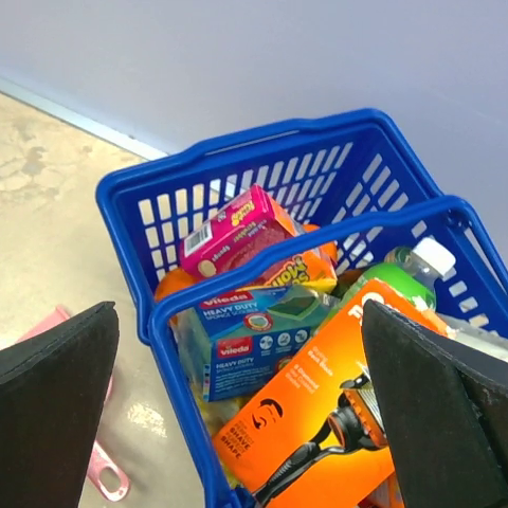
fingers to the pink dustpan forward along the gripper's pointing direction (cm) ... 2.0
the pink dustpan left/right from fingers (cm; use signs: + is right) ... -13.4
